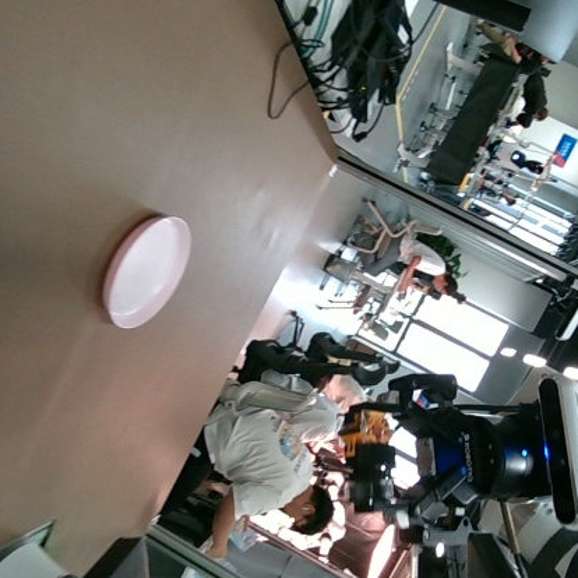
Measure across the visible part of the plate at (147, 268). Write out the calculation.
Physical size ≈ 18.1 cm
Edge pixels: (115, 324), (176, 217)
Size in the image = √((176 - 115)² + (324 - 217)²) = 123 px
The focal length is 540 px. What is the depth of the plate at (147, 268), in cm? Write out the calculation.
Depth = focal length × physical size / size in the image = 540 × 18.1 / 123 = 79.5 cm
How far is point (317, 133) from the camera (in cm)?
121.4
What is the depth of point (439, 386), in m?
0.526
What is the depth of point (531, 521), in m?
0.485
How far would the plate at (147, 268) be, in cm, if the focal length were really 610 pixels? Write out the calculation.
Depth = focal length × physical size / size in the image = 610 × 18.1 / 123 = 89.8 cm
